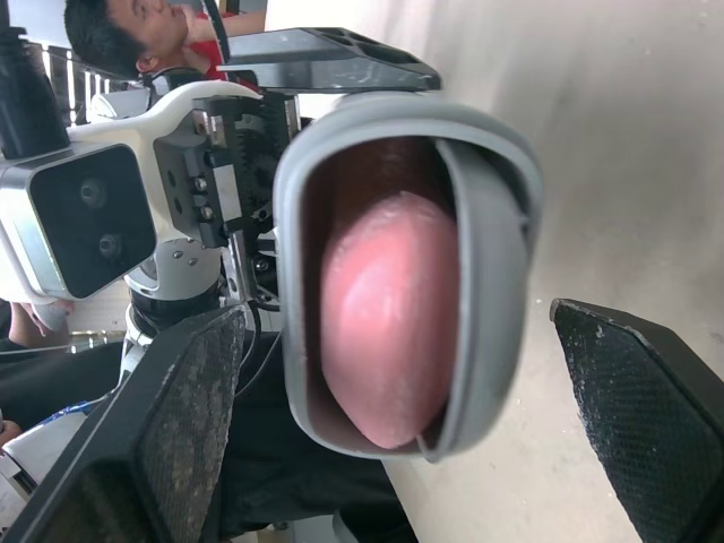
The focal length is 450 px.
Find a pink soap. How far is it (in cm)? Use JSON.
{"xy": [390, 318], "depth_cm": 6.2}
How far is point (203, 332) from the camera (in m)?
0.075
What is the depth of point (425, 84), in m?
0.103
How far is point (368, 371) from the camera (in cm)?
6.7
